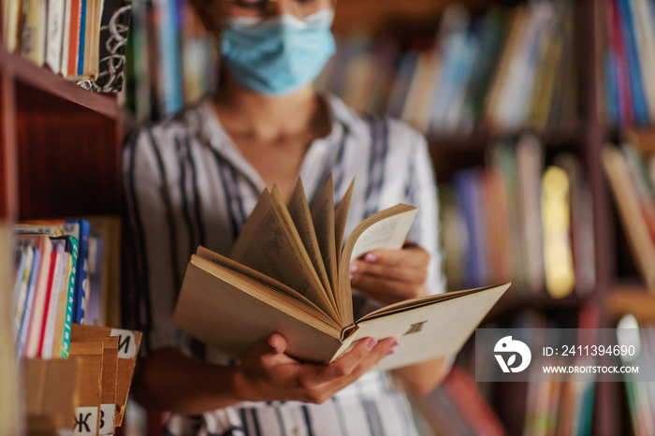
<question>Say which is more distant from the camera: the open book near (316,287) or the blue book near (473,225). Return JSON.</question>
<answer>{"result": "blue book"}</answer>
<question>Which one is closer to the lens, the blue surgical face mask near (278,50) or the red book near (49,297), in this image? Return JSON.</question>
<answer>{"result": "red book"}</answer>
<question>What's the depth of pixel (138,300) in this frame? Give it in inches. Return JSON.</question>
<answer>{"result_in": 39.9}</answer>
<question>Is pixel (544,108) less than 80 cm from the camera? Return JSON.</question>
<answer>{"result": false}</answer>
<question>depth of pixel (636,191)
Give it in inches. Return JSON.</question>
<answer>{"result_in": 54.8}</answer>
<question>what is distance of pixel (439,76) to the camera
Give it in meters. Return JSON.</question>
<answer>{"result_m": 1.453}</answer>
